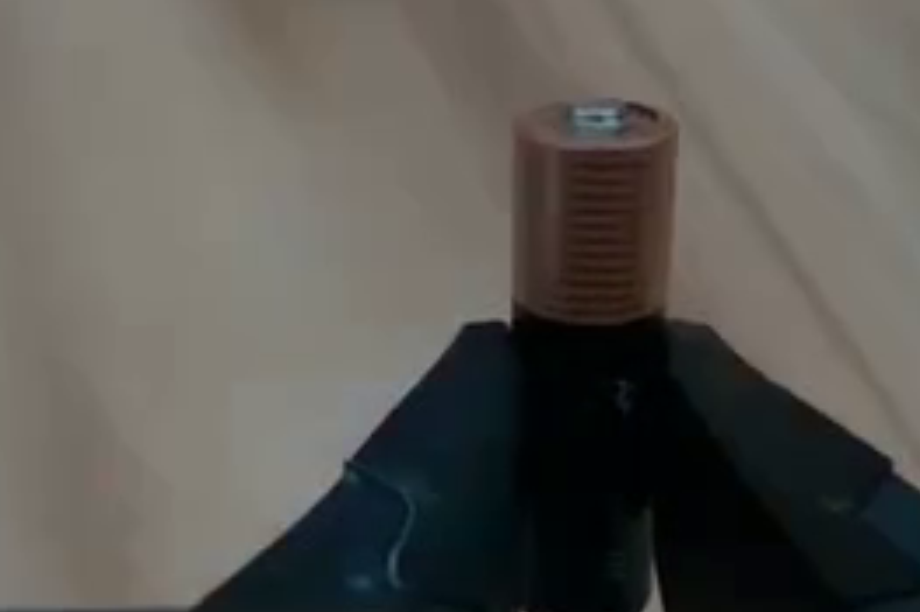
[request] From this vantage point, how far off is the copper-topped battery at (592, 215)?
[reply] 9.5 centimeters
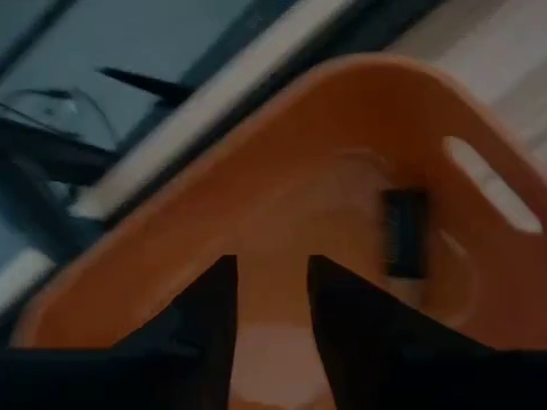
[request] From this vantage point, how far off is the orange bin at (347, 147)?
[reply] 14.2 centimeters
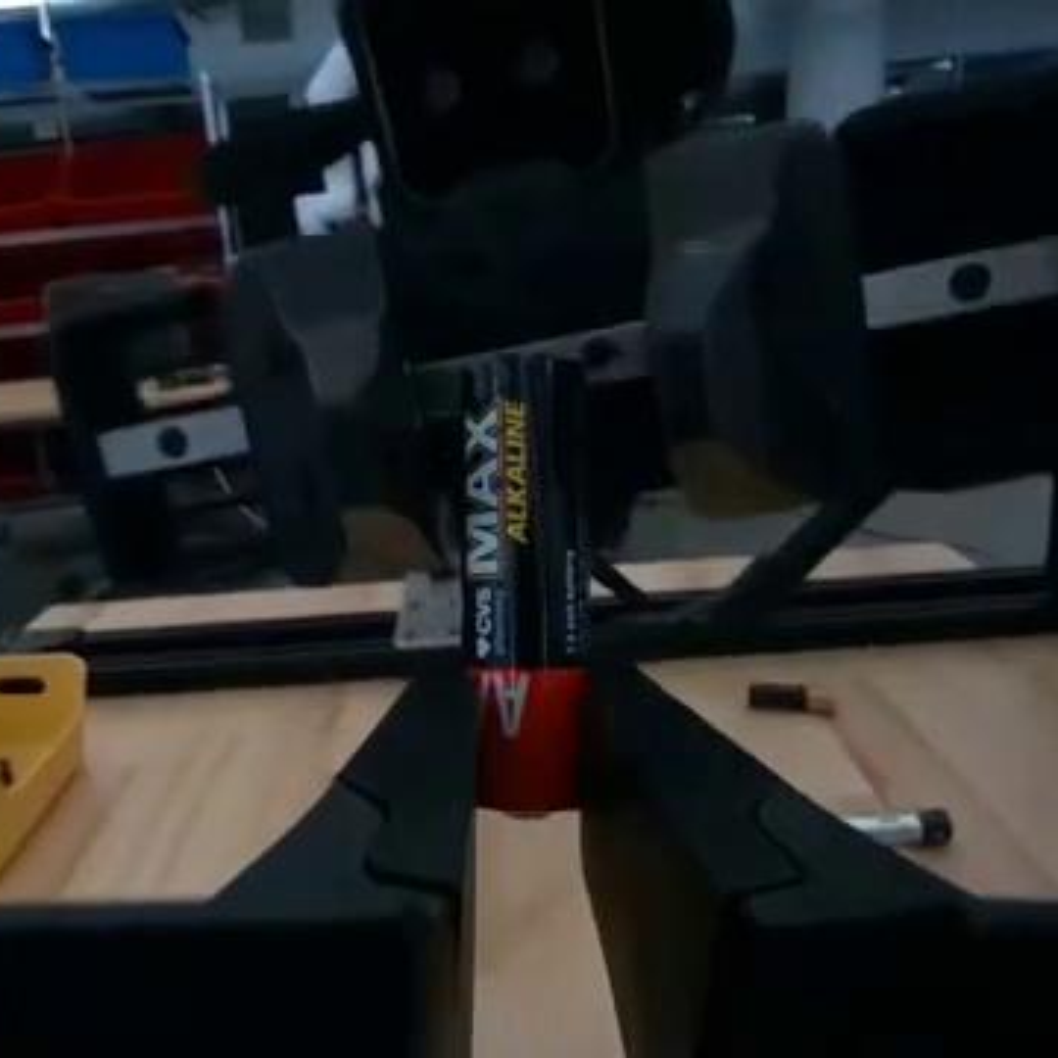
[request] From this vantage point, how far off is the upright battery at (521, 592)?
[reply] 10.1 centimeters
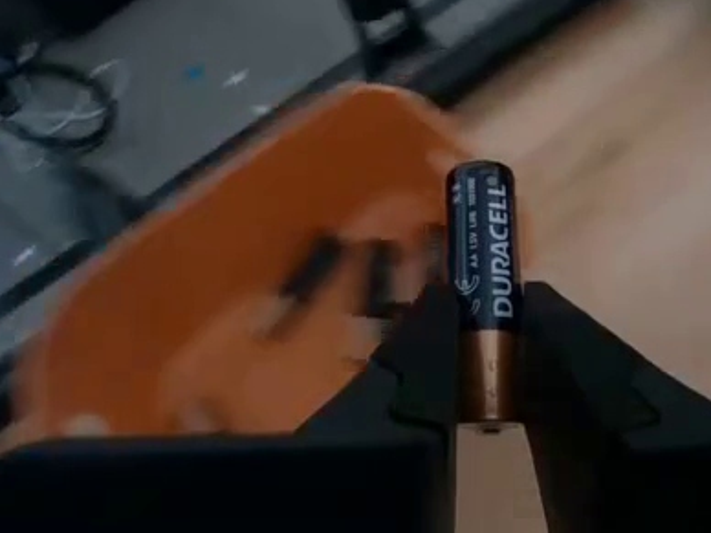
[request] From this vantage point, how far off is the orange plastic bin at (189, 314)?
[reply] 23.4 centimeters
